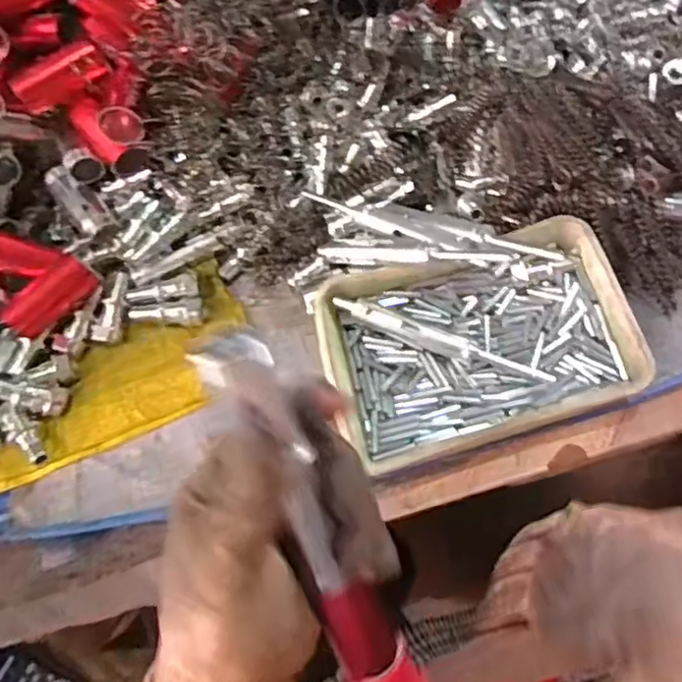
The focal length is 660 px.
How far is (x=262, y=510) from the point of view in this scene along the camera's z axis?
26.1 centimetres

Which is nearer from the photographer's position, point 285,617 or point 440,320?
point 285,617

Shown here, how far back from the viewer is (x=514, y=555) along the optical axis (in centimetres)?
32.4

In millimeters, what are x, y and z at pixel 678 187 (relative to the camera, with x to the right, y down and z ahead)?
(253, -115, 445)

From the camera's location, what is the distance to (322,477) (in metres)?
0.283

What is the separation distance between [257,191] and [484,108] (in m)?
0.187

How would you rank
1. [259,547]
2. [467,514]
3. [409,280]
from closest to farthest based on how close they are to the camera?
[259,547], [409,280], [467,514]

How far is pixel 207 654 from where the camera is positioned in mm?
263

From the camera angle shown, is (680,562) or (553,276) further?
(553,276)

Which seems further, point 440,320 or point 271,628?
point 440,320

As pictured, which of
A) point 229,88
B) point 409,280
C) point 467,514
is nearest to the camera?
point 409,280

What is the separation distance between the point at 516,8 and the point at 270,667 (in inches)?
20.55

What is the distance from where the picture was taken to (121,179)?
0.531 m

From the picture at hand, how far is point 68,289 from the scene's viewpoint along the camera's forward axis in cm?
50.2

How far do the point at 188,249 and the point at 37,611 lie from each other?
0.252 metres

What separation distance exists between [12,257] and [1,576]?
0.698ft

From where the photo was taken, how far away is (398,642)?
338mm

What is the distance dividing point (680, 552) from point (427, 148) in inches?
14.29

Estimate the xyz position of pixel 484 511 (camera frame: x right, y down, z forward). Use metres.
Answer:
(0.180, 0.199, 0.785)

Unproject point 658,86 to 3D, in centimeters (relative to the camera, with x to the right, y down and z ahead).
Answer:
(25.3, -20.1, 46.9)

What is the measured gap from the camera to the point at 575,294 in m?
0.449

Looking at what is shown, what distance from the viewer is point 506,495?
79.3 centimetres

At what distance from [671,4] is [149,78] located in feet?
1.343
